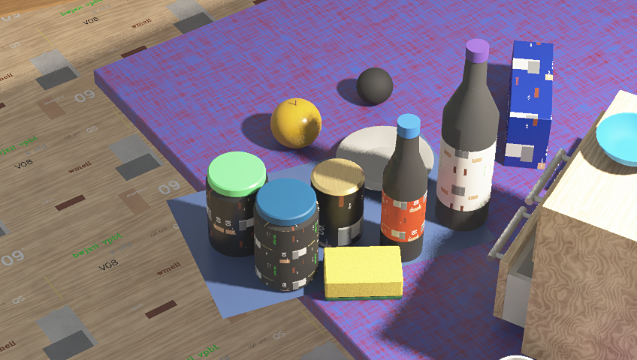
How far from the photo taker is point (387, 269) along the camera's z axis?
6.818ft

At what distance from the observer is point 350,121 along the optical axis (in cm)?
236.0

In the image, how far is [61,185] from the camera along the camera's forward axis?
126.45 inches

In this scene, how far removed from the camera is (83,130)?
3340 millimetres

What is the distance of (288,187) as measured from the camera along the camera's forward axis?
2048mm

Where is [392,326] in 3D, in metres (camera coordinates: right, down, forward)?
(0.098, 0.194, 2.053)

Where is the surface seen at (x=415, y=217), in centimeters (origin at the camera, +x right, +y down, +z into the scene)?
(13.0, 5.1, 208.7)

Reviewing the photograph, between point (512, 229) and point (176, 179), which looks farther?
point (176, 179)

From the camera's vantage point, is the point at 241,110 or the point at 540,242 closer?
the point at 540,242

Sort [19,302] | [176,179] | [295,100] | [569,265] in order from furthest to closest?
1. [176,179]
2. [19,302]
3. [295,100]
4. [569,265]

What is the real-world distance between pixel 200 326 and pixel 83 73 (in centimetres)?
81.9

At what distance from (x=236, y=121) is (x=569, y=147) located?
502 mm

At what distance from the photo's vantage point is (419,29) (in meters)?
2.530

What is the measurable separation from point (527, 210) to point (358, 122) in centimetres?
30.5

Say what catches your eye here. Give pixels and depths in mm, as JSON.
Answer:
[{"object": "can", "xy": [339, 202], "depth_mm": 2092}, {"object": "jar", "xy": [233, 202], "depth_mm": 2065}]

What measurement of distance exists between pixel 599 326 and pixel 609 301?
0.163 ft

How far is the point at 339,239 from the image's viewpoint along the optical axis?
2.141 meters

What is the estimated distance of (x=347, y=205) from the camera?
82.67 inches
